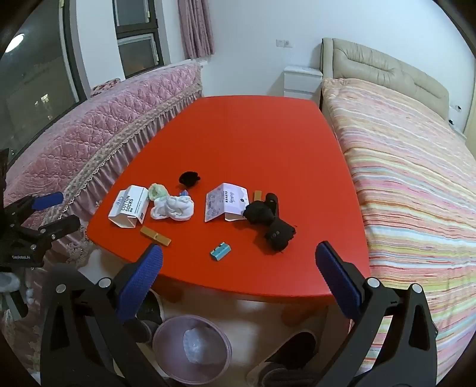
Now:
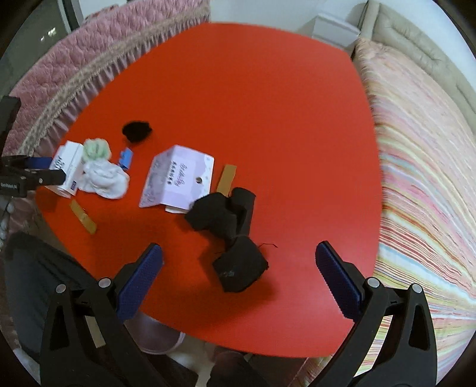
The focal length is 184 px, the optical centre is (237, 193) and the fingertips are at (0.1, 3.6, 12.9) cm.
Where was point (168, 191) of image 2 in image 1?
[227, 206]
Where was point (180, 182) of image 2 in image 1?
[232, 201]
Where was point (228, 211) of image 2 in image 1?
[266, 207]
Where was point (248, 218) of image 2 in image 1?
[277, 210]
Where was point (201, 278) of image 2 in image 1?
[256, 251]
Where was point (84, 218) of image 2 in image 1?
[157, 237]
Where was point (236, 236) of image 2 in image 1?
[274, 216]
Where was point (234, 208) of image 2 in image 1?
[269, 205]
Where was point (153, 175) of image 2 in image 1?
[211, 202]
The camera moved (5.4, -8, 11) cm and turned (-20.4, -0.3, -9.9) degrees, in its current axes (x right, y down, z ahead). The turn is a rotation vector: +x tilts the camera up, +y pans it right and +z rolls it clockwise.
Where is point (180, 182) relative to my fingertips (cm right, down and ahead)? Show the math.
Same point in image 1: (232, 201)
Lens distortion: small
Corrected for the turn = (232, 201) rotated by (20.4, 0.3, 9.9) degrees = (237, 133)
Shift in x = 237 − 180 = 57 px
Pixels from centre = 237 − 237 = 0 px
Depth = (focal length × move right − pixels from centre × move ahead) / shift = (184 × 5.4 − 0 × 11) / 57 = (993.6 − 0) / 57 = 993.6 / 57 = 17.4 cm
Right of the camera ≈ -5.7 cm
Down from the camera ≈ -1.0 cm
From the fingertips = (right, down, depth) − fingertips = (-5.7, -1.0, 17.4) − (0.1, 3.6, 12.9) = (-5.8, -4.6, 4.5) cm
Between the fingers? no
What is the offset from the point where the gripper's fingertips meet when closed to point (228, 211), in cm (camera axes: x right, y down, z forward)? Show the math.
Same point in image 1: (266, 207)
Lens distortion: small
Corrected for the turn = (266, 207) rotated by (20.4, 0.3, 9.9) degrees = (271, 146)
Shift in y = 146 − 211 = -65 px
Pixels from centre = 146 − 193 = -47 px
Depth = (focal length × move down − pixels from centre × move ahead) / shift = (184 × (-8) − (-47) × 11) / (-65) = (-1472 − (-517)) / (-65) = -955 / (-65) = 14.7 cm
Right of the camera = (x − centre x) × depth / focal length = (228 − 237) × 14.7 / 184 = -0.7 cm
Down from the camera = (y − centre y) × depth / focal length = (211 − 193) × 14.7 / 184 = 1.4 cm
From the fingertips = (right, down, depth) − fingertips = (-0.7, 1.4, 14.7) − (0.1, 3.6, 12.9) = (-0.8, -2.2, 1.8) cm
Between the fingers? no
